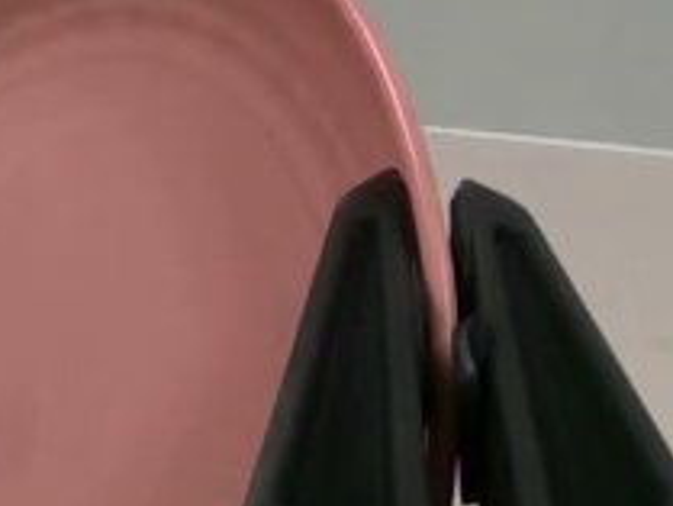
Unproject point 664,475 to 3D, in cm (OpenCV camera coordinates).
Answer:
(2.5, 1.7, 7.9)

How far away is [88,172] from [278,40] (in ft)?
0.137

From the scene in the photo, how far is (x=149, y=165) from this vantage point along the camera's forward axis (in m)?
0.161

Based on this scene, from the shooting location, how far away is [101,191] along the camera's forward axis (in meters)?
0.166

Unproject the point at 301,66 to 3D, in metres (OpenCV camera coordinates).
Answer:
(-0.005, -0.026, 0.143)

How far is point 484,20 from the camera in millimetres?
862

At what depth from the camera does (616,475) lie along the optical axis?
3.18 inches

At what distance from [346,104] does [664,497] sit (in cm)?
7.3

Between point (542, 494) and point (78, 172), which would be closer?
point (542, 494)

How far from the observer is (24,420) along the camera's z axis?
6.50 inches

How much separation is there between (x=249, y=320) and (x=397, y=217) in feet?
0.142

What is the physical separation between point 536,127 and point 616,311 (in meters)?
0.299

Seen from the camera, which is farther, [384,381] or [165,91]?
[165,91]

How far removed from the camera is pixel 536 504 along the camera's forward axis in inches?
3.06

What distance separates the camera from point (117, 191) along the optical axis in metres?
0.164

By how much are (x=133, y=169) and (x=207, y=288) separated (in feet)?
0.085

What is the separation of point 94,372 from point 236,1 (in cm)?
6.0

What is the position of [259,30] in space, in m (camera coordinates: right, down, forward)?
(-0.011, -0.032, 0.150)

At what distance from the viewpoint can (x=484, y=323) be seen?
0.311 feet

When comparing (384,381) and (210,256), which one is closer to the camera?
(384,381)

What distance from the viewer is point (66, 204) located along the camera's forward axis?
0.556 feet
